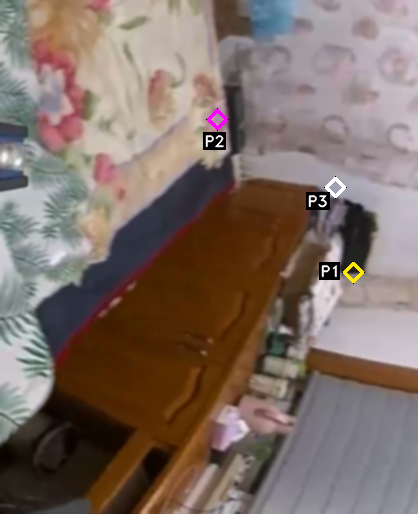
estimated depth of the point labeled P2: 4ft.
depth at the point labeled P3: 7ft.
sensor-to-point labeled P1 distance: 7ft.
